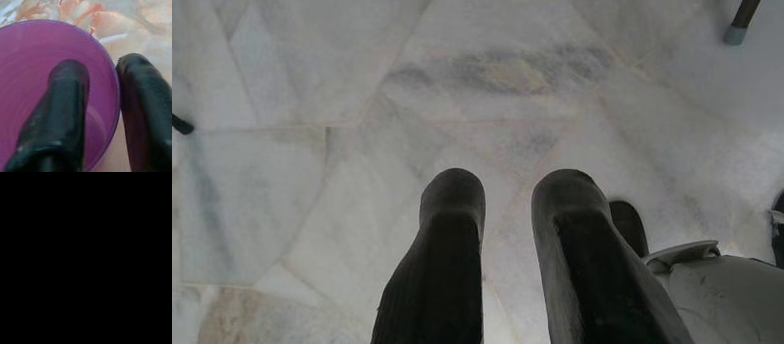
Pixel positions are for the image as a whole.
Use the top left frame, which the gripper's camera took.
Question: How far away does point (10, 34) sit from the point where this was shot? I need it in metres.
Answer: 0.125

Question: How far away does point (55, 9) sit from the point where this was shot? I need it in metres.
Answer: 0.273

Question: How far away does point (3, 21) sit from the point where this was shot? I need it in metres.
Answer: 0.295

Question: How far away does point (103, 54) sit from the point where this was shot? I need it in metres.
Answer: 0.102

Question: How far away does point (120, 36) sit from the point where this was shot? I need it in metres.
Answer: 0.215

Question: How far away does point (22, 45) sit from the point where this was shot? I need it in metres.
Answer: 0.129

